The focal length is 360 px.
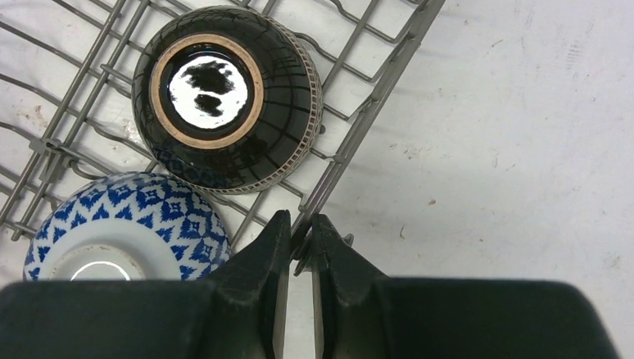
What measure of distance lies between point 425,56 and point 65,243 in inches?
9.30

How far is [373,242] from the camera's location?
241mm

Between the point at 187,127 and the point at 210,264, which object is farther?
the point at 210,264

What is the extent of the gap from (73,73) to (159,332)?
26.0cm

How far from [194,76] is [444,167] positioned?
166 mm

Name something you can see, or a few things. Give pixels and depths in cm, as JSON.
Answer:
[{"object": "dark bowl", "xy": [224, 94], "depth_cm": 16.2}, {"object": "blue-white bowl", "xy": [126, 227], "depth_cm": 17.8}]

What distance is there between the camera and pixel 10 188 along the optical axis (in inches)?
9.08

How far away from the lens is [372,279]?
0.260 feet

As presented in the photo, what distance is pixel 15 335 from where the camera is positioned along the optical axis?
3.0 centimetres

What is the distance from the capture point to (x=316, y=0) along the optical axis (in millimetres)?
231

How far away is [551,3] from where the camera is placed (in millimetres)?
237

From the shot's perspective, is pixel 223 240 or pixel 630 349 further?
pixel 630 349

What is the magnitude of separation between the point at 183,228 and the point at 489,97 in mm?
210

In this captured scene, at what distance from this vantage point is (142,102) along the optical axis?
0.170m

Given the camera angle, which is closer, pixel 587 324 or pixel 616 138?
pixel 587 324

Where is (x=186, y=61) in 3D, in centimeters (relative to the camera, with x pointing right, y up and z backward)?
(-6.0, 5.4, -16.0)

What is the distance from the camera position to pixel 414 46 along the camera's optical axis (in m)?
0.227

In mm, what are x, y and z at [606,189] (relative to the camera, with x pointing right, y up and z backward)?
(196, -7, -244)
